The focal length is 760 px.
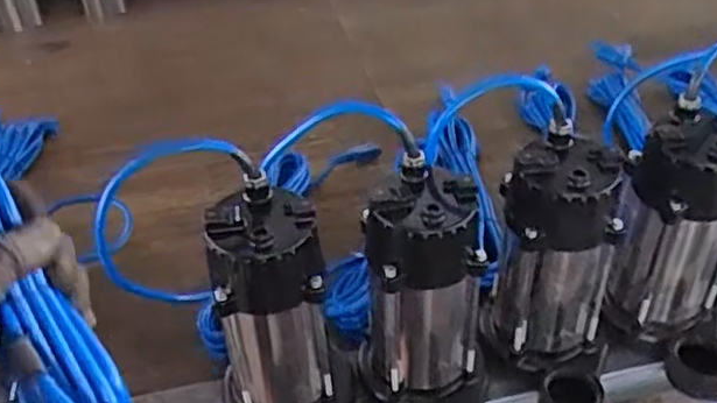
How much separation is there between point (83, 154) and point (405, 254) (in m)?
0.62

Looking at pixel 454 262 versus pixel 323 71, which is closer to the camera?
pixel 454 262

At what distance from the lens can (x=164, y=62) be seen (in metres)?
1.32

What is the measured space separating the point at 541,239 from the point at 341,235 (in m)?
0.29

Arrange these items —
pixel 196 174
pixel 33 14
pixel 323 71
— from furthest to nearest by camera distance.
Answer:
pixel 33 14 → pixel 323 71 → pixel 196 174

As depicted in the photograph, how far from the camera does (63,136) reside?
108.8 centimetres

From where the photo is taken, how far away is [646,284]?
0.76 metres

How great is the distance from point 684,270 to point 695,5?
2.302 feet

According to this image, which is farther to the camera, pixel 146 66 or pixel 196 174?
pixel 146 66

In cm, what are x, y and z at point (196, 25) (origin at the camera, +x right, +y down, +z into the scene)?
(-29.7, -32.3, 138.9)

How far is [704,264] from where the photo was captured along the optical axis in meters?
0.74

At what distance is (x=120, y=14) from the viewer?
1438 millimetres

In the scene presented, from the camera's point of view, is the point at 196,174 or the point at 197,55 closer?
the point at 196,174

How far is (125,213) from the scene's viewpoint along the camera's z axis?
88.9 cm

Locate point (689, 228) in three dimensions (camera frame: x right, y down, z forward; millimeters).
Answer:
(301, 25, 691)

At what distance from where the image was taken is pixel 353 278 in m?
0.83

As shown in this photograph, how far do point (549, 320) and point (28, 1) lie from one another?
1.18m

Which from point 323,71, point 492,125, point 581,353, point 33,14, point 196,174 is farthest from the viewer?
point 33,14

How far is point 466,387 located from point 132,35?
97.8 centimetres

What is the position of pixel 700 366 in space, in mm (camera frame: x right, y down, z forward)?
(331, 160, 735)

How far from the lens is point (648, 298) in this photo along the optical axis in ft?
2.45

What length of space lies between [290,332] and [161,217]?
398mm

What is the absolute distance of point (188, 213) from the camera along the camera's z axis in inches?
37.91
